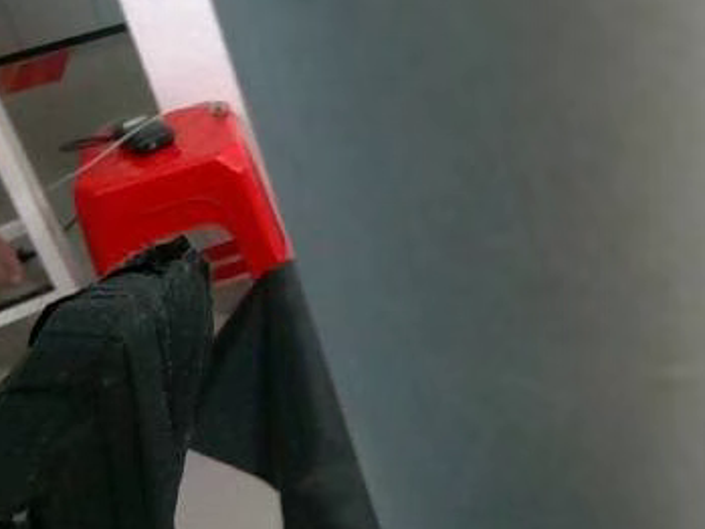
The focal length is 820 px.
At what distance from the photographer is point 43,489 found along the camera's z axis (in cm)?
6.6

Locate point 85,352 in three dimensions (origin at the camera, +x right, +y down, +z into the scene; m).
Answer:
(-0.025, 0.008, 0.078)

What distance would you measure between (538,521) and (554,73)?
0.033m

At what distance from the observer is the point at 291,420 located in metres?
0.335

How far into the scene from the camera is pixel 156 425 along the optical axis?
0.085m

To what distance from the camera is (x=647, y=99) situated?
4.4cm

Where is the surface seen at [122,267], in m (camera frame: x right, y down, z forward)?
(-0.027, 0.000, 0.098)

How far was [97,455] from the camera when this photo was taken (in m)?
0.074

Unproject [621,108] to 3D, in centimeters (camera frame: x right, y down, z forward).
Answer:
(1.5, -0.9, 4.4)

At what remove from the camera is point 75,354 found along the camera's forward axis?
78mm

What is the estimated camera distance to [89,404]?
0.073 metres

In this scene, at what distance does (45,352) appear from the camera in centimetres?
7.8

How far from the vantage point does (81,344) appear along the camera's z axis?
0.079 metres
